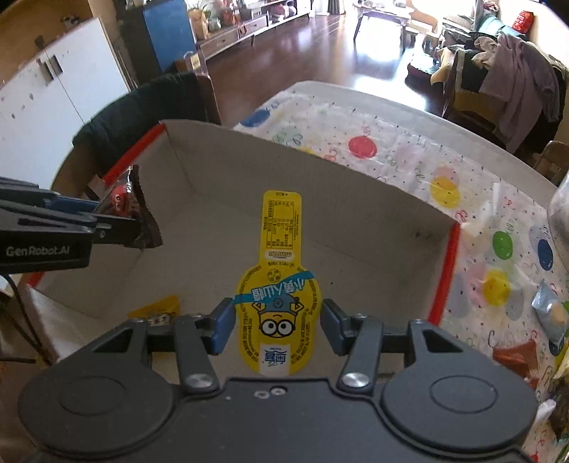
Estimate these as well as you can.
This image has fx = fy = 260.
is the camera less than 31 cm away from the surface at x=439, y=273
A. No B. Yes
B
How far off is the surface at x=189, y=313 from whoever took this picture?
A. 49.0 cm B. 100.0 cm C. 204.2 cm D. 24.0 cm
D
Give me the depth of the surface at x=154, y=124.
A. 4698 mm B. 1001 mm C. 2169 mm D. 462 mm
D
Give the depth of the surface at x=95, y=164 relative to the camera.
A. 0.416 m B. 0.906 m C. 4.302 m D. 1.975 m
A
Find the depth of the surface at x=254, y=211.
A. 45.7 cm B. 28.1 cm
B
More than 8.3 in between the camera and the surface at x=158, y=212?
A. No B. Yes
B
